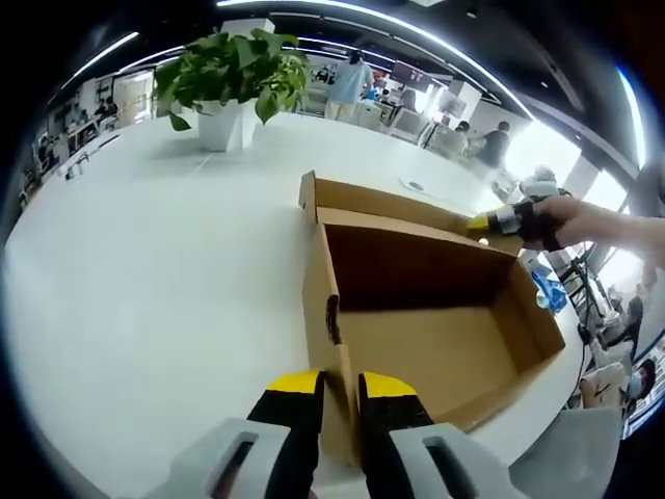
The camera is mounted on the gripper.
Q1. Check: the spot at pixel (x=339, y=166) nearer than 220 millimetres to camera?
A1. No.

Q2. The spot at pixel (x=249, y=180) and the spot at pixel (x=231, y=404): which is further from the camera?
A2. spot at pixel (x=249, y=180)

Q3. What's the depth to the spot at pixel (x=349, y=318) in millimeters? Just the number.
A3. 200

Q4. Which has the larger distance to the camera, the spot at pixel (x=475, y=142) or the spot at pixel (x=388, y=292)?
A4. spot at pixel (x=475, y=142)

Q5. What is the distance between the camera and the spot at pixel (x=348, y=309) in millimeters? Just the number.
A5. 206

